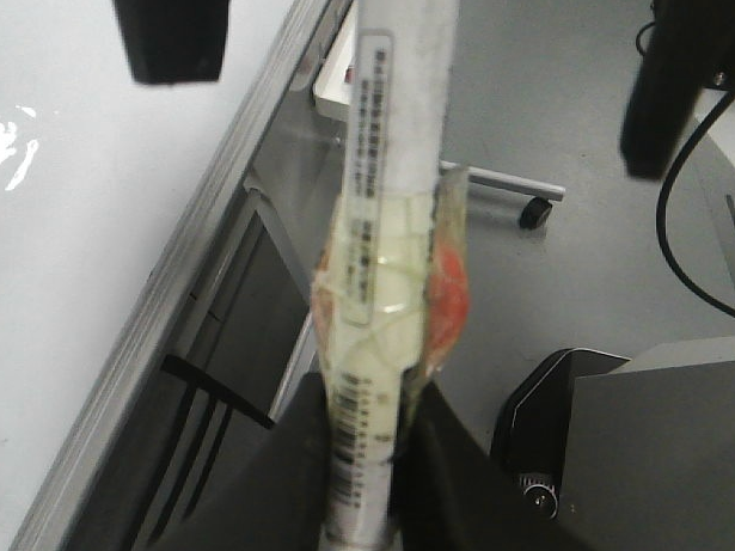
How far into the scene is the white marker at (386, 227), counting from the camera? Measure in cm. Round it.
9 cm.
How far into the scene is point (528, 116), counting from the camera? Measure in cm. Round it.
129 cm.
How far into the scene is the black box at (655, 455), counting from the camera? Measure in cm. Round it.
63 cm.
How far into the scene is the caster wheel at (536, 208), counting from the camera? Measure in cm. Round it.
117 cm.
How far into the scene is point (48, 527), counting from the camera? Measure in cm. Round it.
25 cm.
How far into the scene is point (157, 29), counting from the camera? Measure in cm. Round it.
10 cm.
